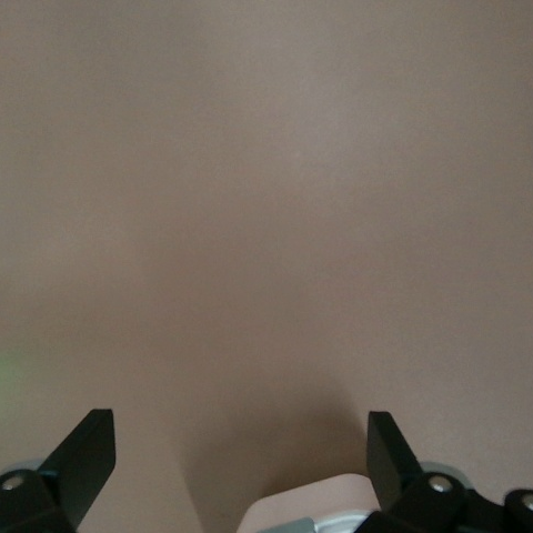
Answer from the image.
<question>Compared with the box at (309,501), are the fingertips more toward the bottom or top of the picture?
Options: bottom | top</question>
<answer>top</answer>
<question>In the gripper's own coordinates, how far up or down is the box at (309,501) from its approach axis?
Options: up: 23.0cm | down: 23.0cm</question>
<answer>down: 23.0cm</answer>
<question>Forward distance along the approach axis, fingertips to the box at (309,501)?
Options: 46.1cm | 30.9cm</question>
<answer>30.9cm</answer>
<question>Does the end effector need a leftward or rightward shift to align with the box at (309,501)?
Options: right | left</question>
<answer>right</answer>
